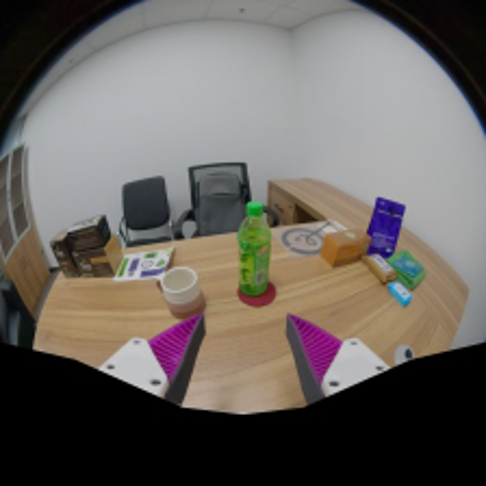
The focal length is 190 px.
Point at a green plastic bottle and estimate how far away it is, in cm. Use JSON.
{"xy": [254, 233], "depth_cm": 33.6}
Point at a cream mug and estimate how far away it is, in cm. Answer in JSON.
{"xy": [185, 293], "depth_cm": 32.4}
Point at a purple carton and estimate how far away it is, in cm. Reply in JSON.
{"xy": [385, 224], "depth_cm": 47.4}
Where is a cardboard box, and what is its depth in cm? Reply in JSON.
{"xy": [105, 261], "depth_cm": 42.1}
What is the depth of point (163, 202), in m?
1.305
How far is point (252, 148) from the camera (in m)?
1.542
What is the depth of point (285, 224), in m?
1.242
